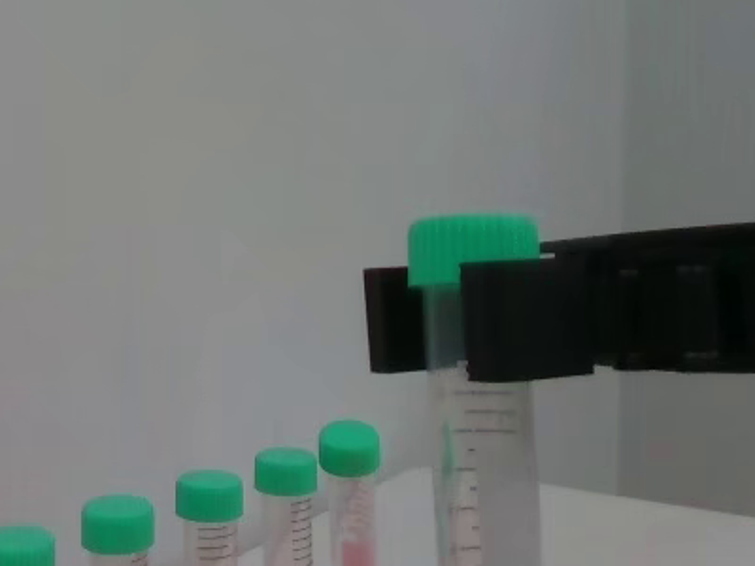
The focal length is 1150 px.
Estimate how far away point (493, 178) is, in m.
0.87
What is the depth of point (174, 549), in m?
0.60
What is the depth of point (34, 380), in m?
0.53
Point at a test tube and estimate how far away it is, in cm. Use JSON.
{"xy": [287, 472], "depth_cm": 37.0}
